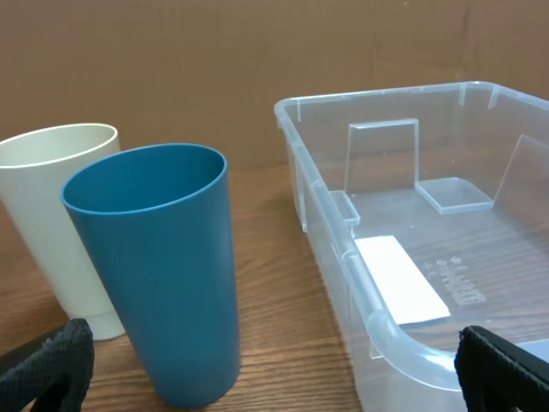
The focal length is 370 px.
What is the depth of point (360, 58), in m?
0.56
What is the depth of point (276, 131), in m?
0.60
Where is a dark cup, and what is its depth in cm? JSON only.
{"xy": [141, 181], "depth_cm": 24.8}
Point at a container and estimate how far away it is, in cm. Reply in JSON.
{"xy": [455, 246], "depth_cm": 39.8}
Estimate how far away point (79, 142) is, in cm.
30.1
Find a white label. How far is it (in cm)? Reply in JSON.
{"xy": [415, 303], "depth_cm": 32.8}
